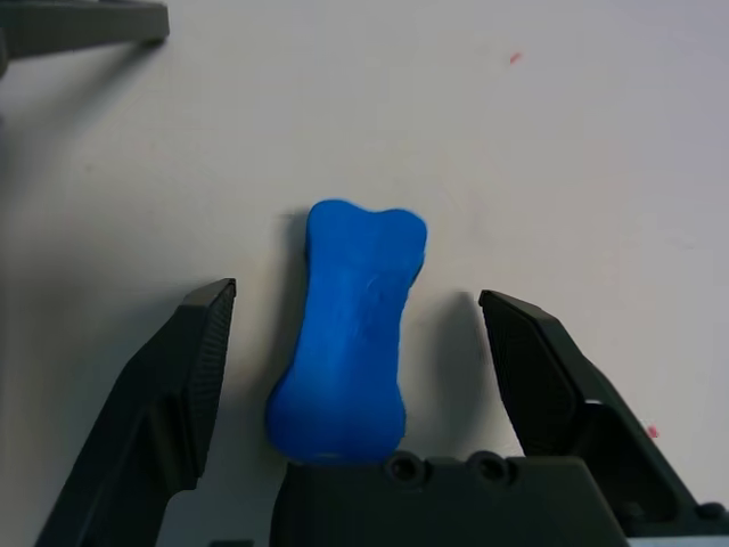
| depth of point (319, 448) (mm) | 115 |
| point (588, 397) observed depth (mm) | 85 |
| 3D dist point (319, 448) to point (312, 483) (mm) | 56 |
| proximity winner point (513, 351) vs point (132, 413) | point (132, 413) |
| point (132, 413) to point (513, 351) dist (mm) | 87 |
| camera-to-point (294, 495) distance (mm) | 60 |
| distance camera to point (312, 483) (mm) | 61 |
